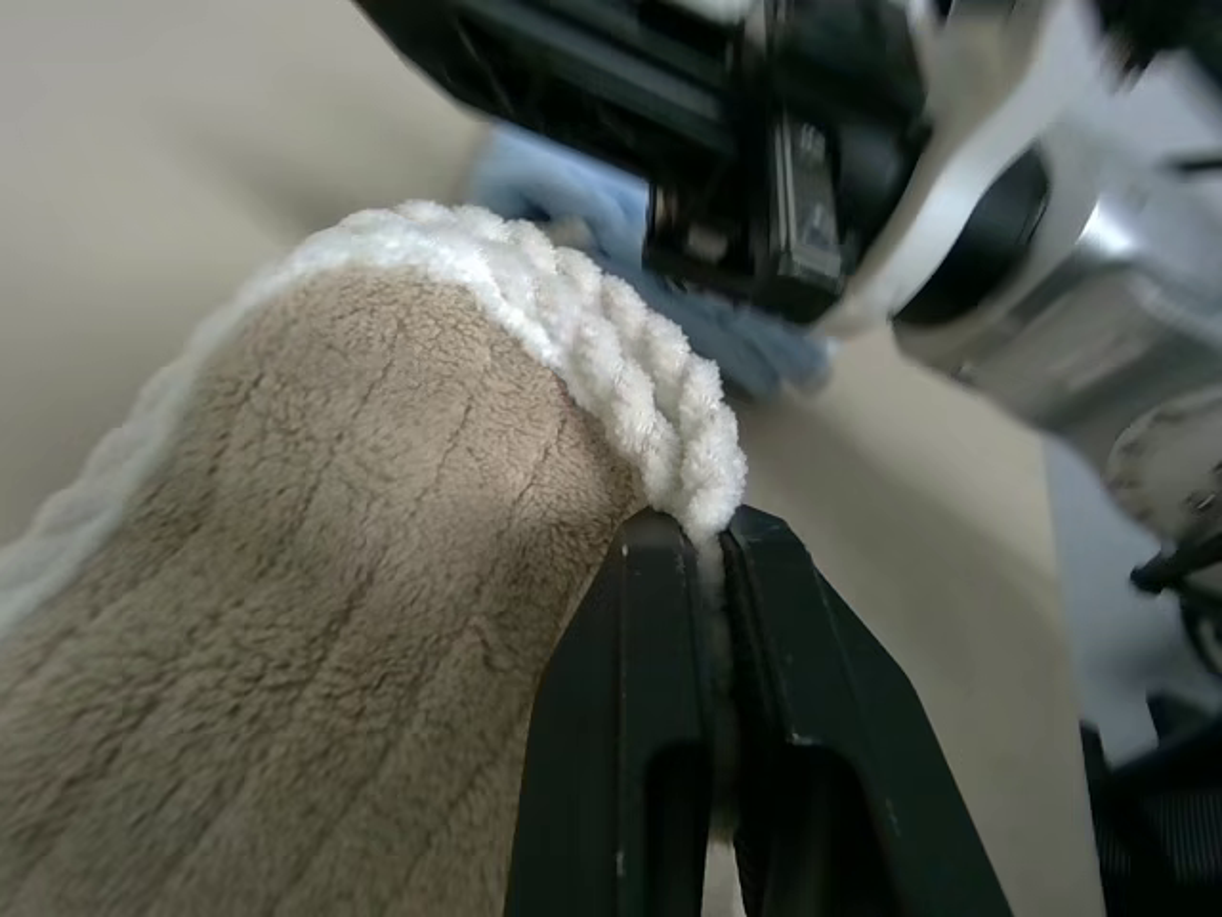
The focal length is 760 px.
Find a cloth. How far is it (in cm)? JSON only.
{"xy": [527, 180], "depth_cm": 28.0}
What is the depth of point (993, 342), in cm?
17.2
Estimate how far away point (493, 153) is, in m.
0.29
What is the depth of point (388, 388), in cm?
10.0
